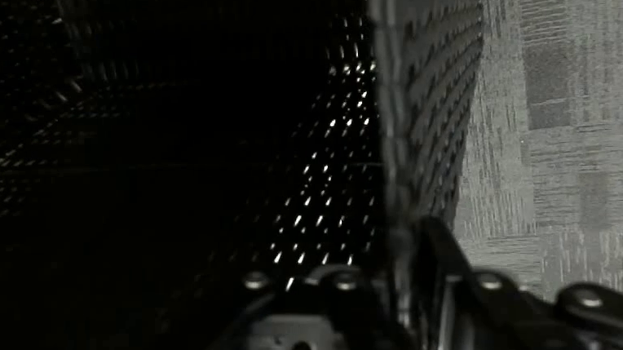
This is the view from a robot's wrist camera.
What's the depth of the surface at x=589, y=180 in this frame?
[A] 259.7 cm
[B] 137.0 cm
B

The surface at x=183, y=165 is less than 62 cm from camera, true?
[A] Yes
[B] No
A

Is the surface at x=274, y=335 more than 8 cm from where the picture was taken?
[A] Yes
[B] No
A

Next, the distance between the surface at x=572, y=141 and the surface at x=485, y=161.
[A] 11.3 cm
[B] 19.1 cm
B

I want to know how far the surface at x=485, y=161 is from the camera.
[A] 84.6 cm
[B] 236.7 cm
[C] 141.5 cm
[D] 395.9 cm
C

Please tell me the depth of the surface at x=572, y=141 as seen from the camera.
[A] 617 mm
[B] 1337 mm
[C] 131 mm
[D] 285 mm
B

